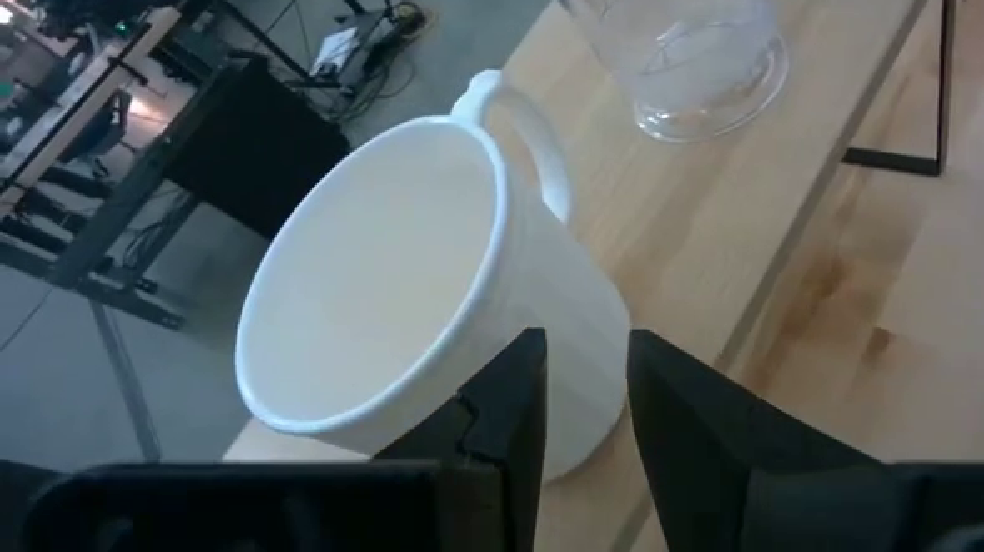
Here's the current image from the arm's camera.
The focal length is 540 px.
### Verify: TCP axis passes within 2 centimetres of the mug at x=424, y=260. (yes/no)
no

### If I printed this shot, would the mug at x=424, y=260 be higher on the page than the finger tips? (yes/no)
yes

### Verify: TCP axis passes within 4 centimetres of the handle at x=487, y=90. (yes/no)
no

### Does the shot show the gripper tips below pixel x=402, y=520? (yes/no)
no

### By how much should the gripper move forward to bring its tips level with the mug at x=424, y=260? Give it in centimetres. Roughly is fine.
6

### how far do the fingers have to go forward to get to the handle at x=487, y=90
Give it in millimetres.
70

